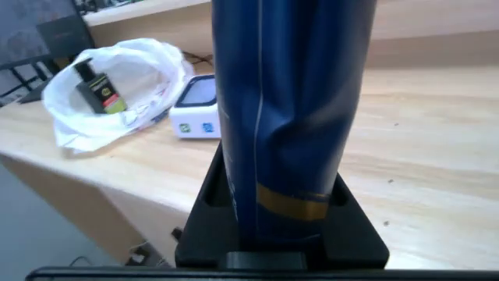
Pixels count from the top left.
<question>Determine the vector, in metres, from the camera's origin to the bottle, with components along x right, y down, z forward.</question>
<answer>(-0.335, -0.117, 0.562)</answer>
